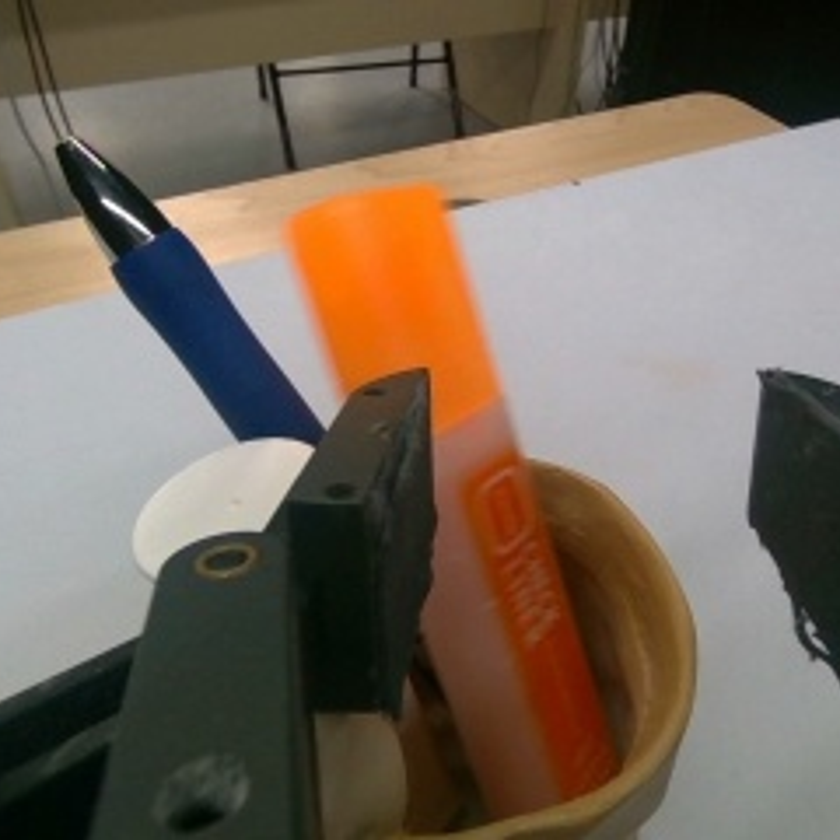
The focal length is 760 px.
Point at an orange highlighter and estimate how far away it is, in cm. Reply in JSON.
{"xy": [376, 253], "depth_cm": 11.2}
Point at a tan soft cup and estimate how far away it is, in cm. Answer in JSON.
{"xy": [628, 600], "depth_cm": 12.8}
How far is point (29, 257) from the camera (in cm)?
33.4
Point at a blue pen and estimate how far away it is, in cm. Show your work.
Pixel: (176, 292)
Edge pixels: (149, 320), (211, 275)
Apparent size = sqrt((211 - 149)**2 + (320 - 275)**2) = 77 px
Real size ~ 1.0 cm
Distance = focal length * real size / apparent size = 760 * 1.0 / 77 = 9.9 cm
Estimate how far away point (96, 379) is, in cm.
25.3
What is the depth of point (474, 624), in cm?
11.9
